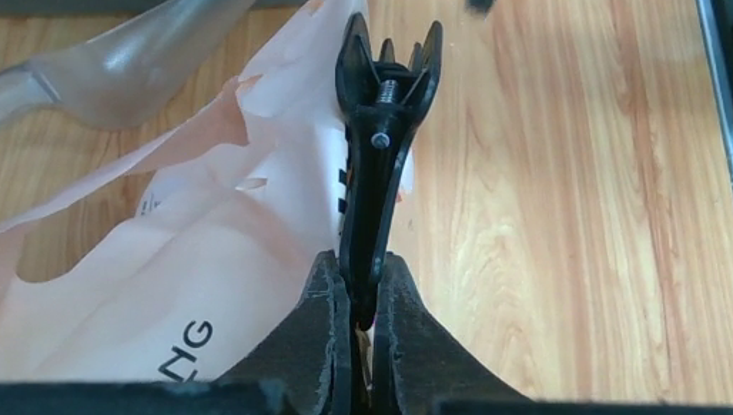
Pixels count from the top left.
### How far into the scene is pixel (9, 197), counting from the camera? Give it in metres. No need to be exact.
0.30 m

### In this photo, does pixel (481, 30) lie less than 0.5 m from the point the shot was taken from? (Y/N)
Y

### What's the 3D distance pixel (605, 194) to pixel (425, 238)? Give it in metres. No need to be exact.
0.12 m

